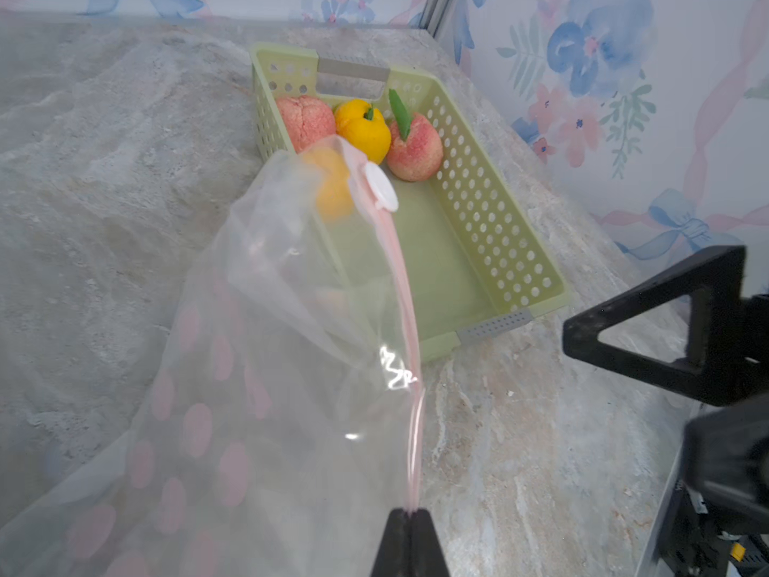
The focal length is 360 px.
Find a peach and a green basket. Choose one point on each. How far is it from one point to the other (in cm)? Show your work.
Peach: at (416, 154), depth ≈ 39.6 cm
Green basket: at (484, 279), depth ≈ 41.3 cm
Gap across the image ≈ 14.9 cm
Depth gap = 41.3 - 39.6 = 1.7 cm
Total distance = √(gap across the image² + depth gap²) = √(14.9² + 1.7²) = 15.0 cm
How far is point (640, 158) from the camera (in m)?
0.56
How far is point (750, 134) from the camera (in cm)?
47.1
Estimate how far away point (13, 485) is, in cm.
19.3
